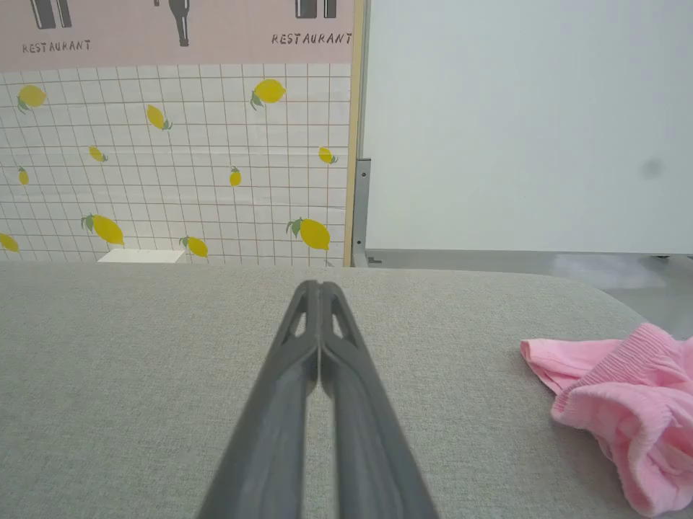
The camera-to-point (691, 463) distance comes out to 20 centimetres.
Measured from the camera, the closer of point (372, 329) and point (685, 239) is point (372, 329).
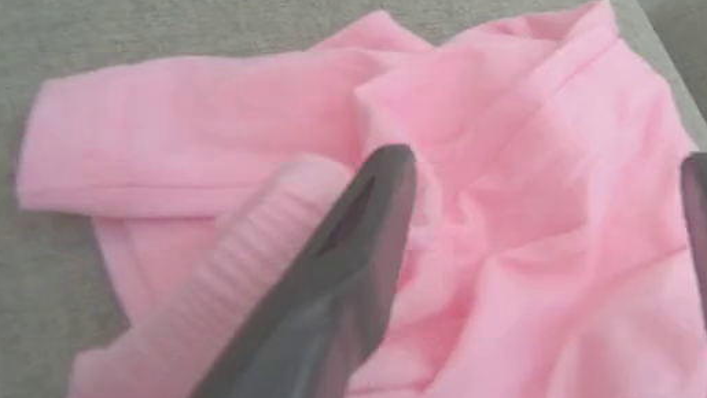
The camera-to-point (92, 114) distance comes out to 18 centimetres.
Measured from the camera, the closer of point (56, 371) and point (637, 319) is point (637, 319).
